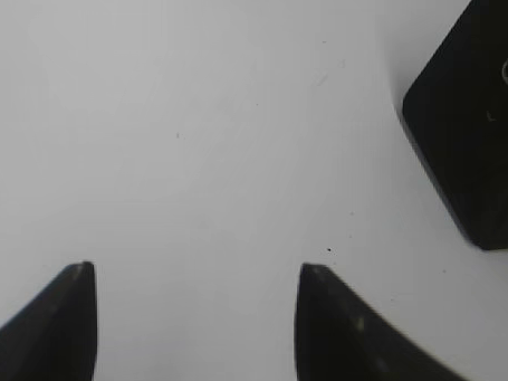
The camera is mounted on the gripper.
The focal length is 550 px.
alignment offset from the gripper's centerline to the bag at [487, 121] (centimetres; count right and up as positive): [+20.3, -3.7]
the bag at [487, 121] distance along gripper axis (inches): 10.6
